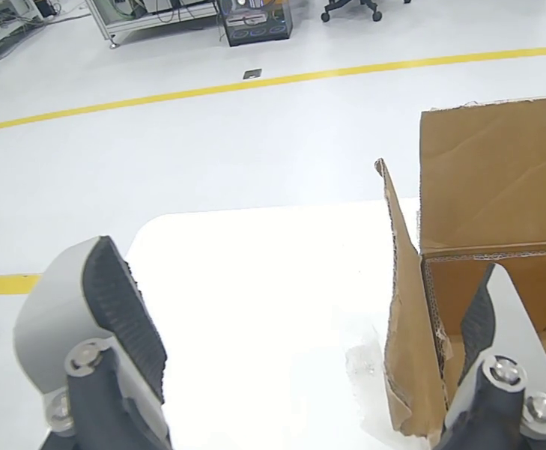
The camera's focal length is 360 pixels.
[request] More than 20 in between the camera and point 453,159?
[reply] No.
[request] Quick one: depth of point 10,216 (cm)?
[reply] 186.6 cm.
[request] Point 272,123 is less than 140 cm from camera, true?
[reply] No.
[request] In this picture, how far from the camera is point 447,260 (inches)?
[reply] 12.0 in.
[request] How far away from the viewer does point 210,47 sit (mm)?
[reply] 2769 mm.
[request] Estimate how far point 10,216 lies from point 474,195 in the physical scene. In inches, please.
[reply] 85.7 in.
